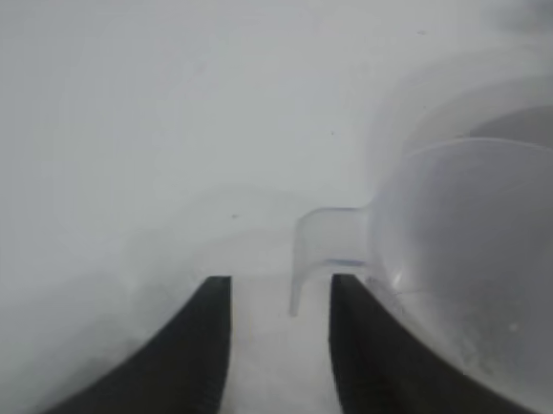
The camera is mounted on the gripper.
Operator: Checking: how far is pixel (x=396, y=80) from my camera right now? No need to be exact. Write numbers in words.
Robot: twenty-seven centimetres
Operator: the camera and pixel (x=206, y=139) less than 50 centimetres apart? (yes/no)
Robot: yes
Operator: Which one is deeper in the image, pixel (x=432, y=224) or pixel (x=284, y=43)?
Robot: pixel (x=284, y=43)
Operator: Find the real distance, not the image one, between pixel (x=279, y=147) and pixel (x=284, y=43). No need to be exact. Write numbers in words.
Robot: ten centimetres
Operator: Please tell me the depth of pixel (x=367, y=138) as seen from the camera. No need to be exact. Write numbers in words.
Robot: twenty-four centimetres
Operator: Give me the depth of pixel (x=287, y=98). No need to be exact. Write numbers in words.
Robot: twenty-six centimetres
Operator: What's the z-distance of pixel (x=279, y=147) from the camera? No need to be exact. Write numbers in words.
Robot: twenty-three centimetres
